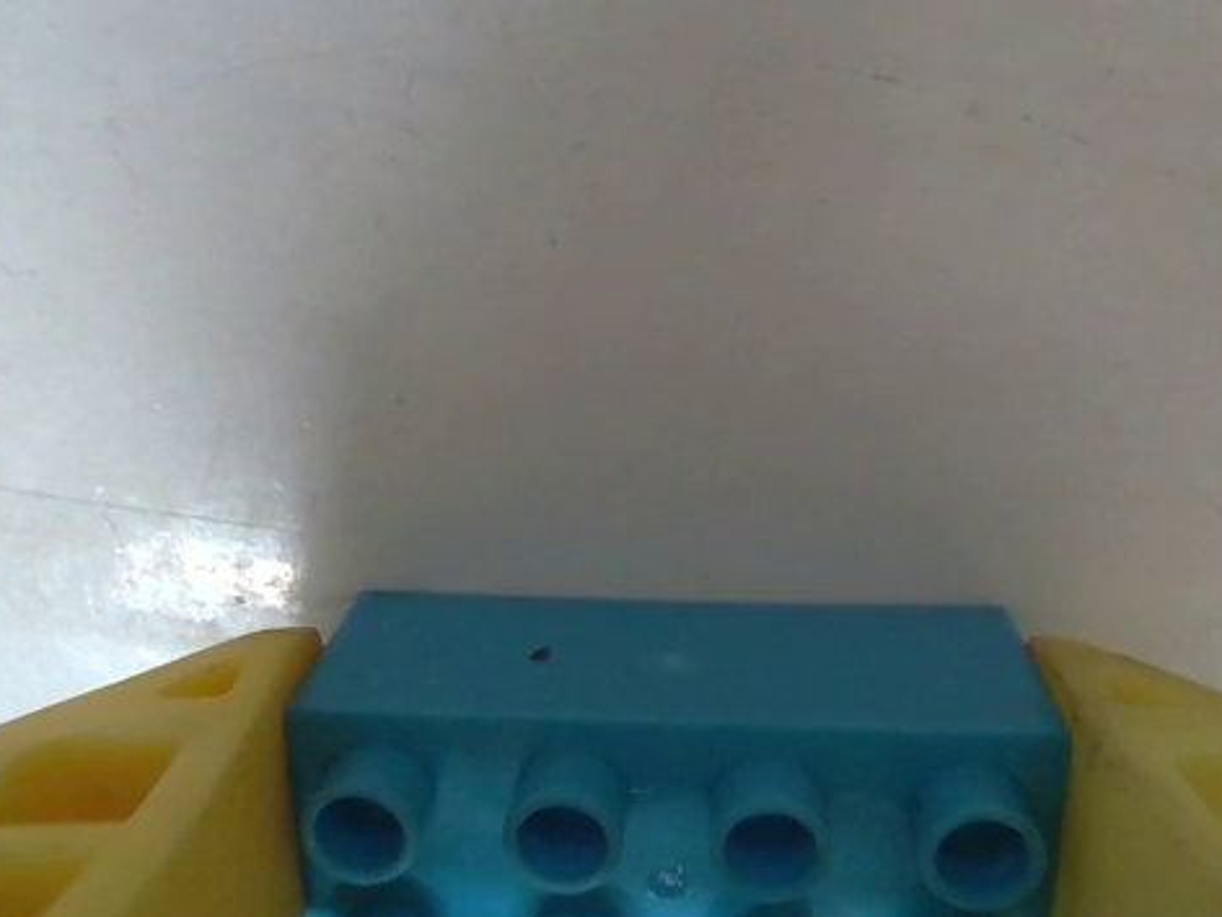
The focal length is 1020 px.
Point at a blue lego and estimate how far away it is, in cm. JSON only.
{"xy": [532, 773], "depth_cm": 8.0}
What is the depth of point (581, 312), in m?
0.091
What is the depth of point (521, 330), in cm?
9.2
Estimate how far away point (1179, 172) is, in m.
0.086
